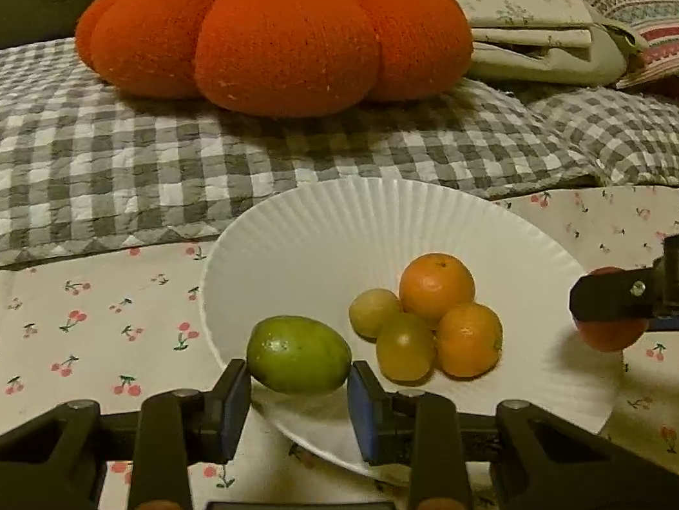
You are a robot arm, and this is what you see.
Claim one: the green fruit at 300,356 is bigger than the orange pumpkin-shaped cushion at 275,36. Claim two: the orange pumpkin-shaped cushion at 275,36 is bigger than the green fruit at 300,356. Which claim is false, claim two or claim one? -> claim one
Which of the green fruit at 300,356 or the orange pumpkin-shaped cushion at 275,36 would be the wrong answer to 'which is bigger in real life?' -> the green fruit
